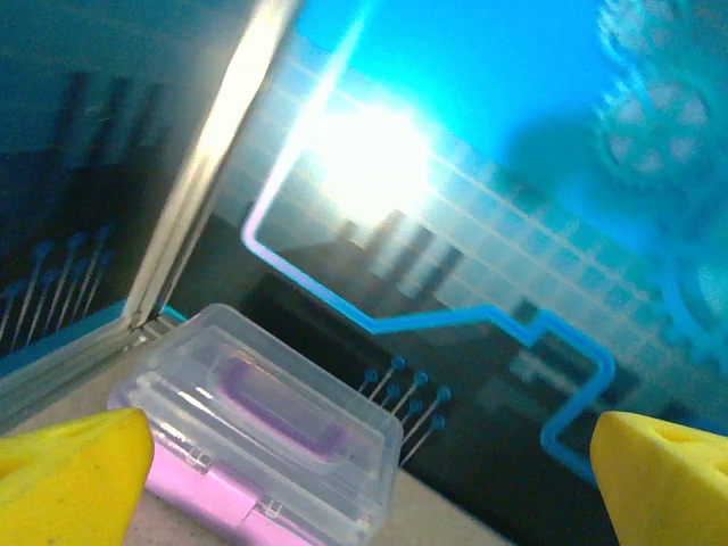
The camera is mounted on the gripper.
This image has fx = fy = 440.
Should a centred tool travel towards or away from the right side of the frame to grab the lid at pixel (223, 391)?
Answer: away from
Which border of the frame, left or right, lies nearest the lid?
Answer: left
